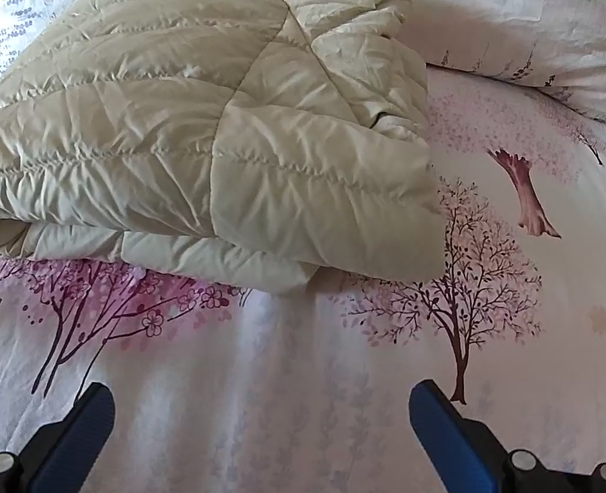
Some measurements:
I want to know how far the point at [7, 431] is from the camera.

0.113 metres

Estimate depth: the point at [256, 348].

0.157 metres

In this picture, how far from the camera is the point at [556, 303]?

0.182 metres

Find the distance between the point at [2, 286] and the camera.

0.163 metres

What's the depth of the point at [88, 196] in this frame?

0.113 metres

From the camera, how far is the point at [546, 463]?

0.124 metres

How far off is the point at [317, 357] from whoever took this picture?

0.156 metres

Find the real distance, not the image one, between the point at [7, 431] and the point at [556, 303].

0.315 metres

